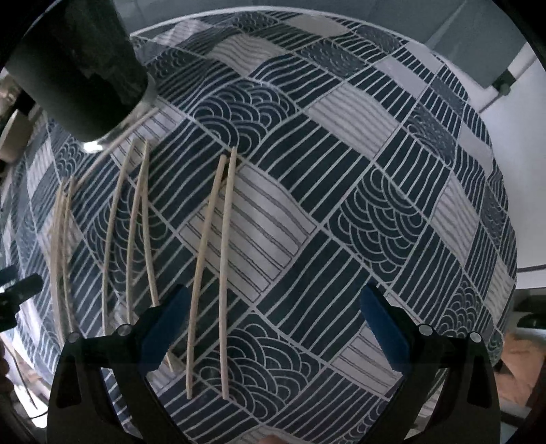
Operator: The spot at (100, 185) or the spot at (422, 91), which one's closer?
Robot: The spot at (100, 185).
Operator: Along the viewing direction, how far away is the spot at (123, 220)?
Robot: 14.2 centimetres.
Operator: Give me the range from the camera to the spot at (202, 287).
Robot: 13.7 centimetres.
